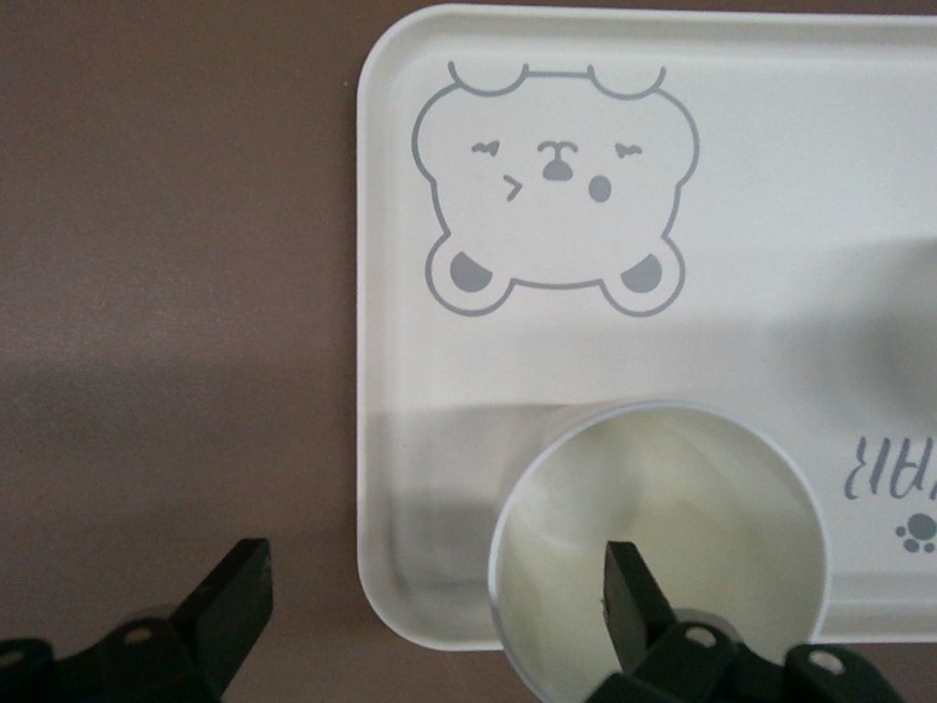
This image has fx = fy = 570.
How far does the hand have to reach forward to get level with the tray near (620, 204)? 5.1cm
How far does the hand have to reach forward to get level with the cup? 3.4cm
How far do I need to slide sideways to line up with the tray? 6.3cm right
With depth held fixed, what translation aligns the gripper with the cup? 7.9cm right; 1.8cm up
